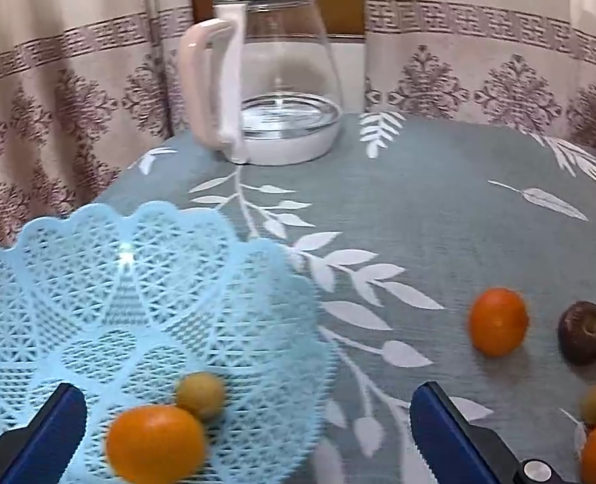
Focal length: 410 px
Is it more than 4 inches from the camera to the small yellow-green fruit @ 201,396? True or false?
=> True
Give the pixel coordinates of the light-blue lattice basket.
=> 91,297
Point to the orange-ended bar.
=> Can't see any orange-ended bar
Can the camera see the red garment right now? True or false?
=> False
